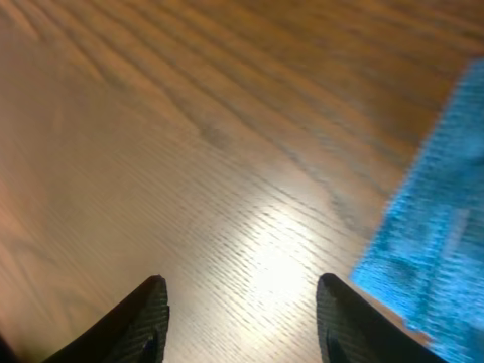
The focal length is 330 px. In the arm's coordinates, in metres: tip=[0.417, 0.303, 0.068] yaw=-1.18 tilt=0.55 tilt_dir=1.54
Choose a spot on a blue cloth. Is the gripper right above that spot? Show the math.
Blue cloth: pixel (461, 198)
Going straight down, the gripper lands at: (315, 222)
Offset right in the image ≈ 0.056 m
Offset up in the image ≈ 0.023 m
Image right, in the arm's axes = (cos(yaw), sin(yaw)) = (cos(-1.18), sin(-1.18)) = (0.381, -0.925)
Image up, in the arm's axes = (-sin(yaw), cos(yaw)) = (0.925, 0.381)
Move = offset right × image right + offset up × image up = 0.056 × (0.381, -0.925) + 0.023 × (0.925, 0.381) = (0.043, -0.043) m
Goal = tip + move = (0.417, 0.303) + (0.043, -0.043) = (0.460, 0.260) m
Distance to move = √(0.043² + (-0.043)²) = 0.061 m
Lined up (within 0.02 m)? 0.061 ≥ 0.02, so no
